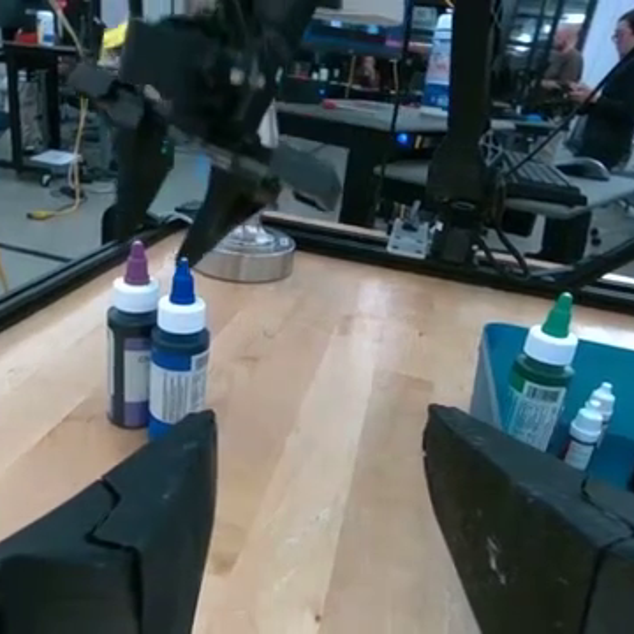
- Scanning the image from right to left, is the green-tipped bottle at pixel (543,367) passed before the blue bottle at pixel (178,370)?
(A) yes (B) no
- A
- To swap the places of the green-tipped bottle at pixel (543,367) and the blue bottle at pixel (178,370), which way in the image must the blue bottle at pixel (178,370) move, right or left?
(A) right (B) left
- A
